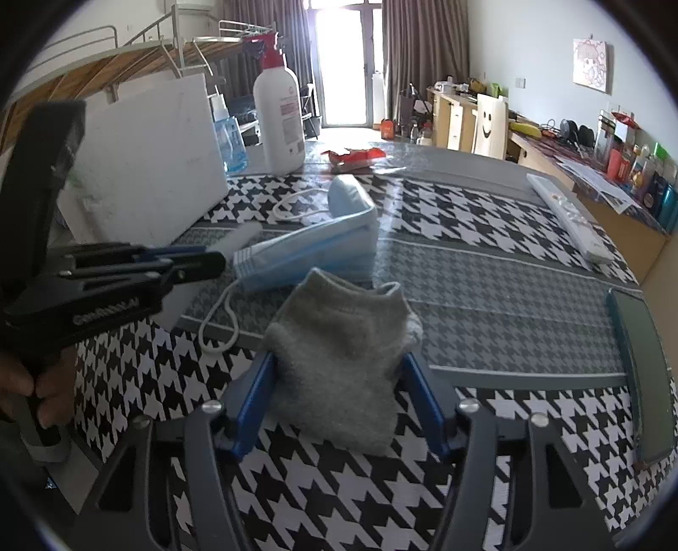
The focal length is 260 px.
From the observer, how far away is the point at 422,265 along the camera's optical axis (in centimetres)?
18.4

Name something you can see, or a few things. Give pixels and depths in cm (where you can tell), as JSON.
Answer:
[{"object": "white remote", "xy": [568, 216]}, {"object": "grey sock", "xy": [343, 360], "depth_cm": 11.9}, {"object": "dark phone", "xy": [644, 369]}]

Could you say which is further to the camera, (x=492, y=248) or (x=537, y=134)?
(x=537, y=134)

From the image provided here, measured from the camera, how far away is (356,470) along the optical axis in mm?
97

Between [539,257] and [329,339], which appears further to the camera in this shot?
[539,257]

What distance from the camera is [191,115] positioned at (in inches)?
7.44

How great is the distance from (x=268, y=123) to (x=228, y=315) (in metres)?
0.235

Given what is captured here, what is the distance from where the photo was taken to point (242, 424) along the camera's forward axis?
0.068m

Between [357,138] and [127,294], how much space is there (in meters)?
3.367

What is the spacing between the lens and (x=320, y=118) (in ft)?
10.307

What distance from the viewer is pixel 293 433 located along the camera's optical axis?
110 millimetres

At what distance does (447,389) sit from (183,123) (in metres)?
0.297

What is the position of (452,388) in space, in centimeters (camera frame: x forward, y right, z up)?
(8.4, 4.1, -3.7)

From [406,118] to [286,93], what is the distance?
3070mm

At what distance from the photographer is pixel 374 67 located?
2.579 meters

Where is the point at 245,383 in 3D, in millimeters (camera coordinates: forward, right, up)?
(87, -35, -35)

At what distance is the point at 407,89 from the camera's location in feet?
7.987

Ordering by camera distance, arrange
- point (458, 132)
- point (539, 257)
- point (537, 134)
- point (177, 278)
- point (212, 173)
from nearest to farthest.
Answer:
point (177, 278), point (539, 257), point (212, 173), point (537, 134), point (458, 132)
